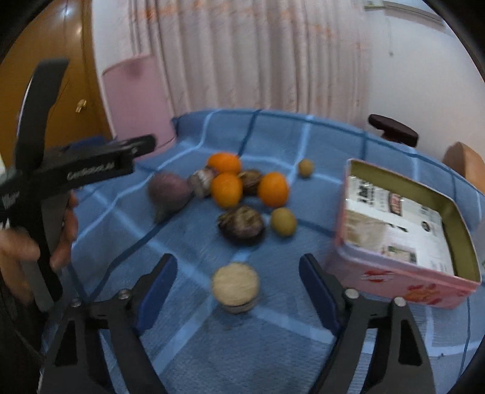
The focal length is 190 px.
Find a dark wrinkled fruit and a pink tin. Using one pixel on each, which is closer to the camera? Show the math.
Dark wrinkled fruit: at (243, 225), depth ≈ 16.2 cm
Pink tin: at (359, 268), depth ≈ 11.1 cm
Comparison: 11.1 < 16.2
Closer to the camera: pink tin
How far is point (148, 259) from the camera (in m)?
0.165
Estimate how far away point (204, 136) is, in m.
0.374
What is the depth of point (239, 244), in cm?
17.2
